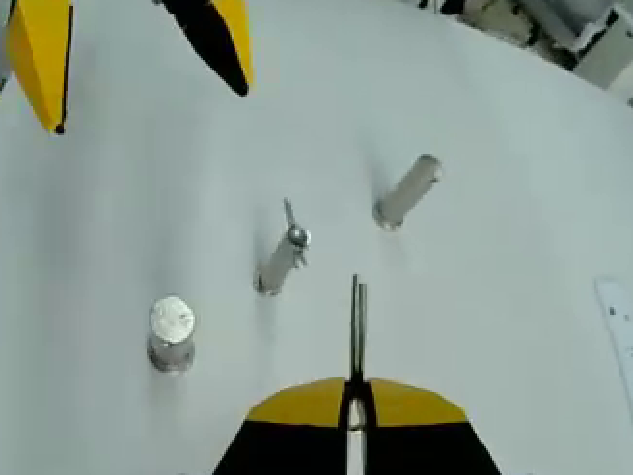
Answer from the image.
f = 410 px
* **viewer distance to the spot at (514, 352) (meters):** 0.29
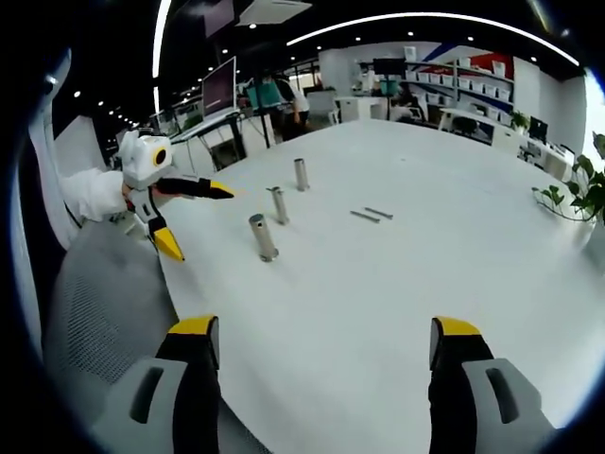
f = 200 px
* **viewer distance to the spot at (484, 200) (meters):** 0.31
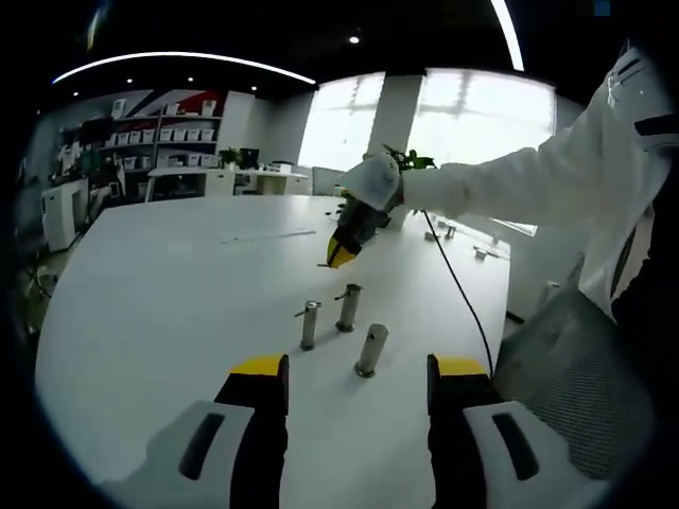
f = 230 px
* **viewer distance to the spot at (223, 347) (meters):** 0.21
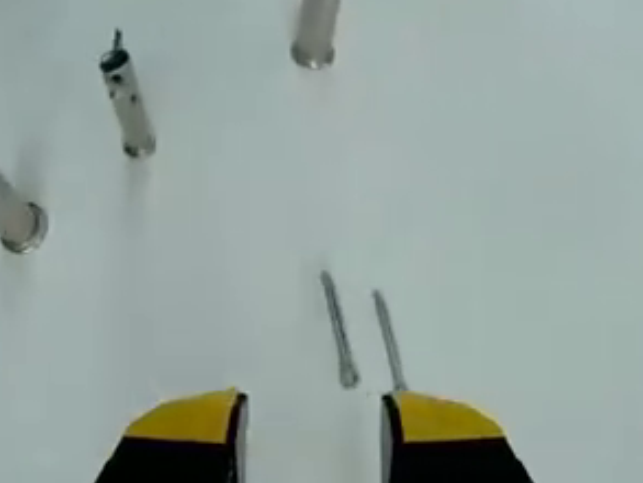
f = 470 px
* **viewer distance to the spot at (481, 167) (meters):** 0.24
